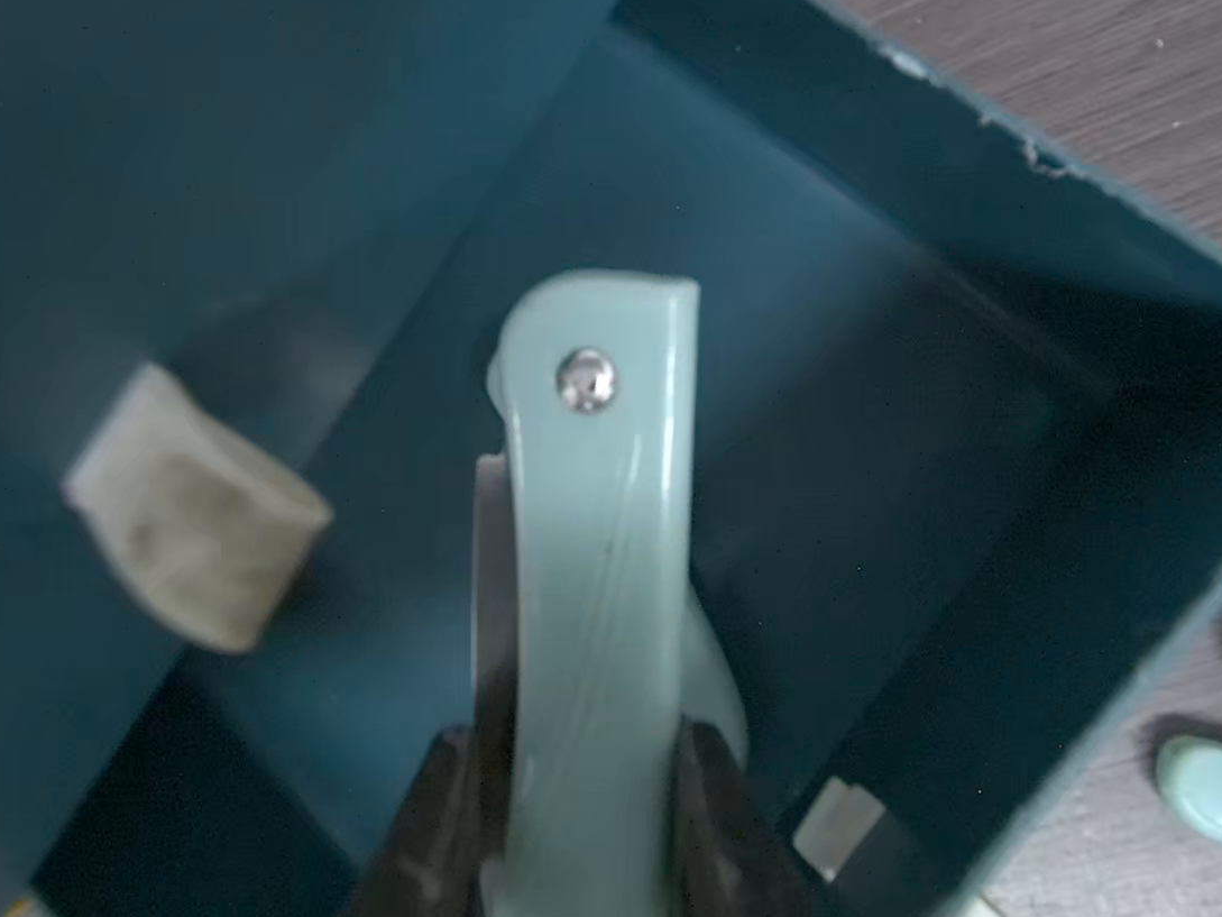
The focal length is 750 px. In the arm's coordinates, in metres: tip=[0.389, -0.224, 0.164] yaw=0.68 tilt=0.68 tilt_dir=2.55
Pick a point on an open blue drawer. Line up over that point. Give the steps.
Open blue drawer: at (983, 189)
Going straight down, the gripper lands at: (561, 773)
Gap right in the image ≈ 0.065 m
Gap up in the image ≈ 0.079 m
Image right, in the arm's axes = (cos(yaw), sin(yaw)) = (cos(0.68), sin(0.68)) = (0.778, 0.629)
Image up, in the arm's axes = (-sin(yaw), cos(yaw)) = (-0.629, 0.778)
Move = gap right * image right + gap up * image up = 0.065 * (0.778, 0.629) + 0.079 * (-0.629, 0.778) = (0.001, 0.102) m
New position = tip + move = (0.389, -0.224) + (0.001, 0.102) = (0.390, -0.122) m
Distance to move = sqrt(0.001^2 + 0.102^2) = 0.102 m
Lined up before moving (within 0.02 m)? 0.102 >= 0.02, so no
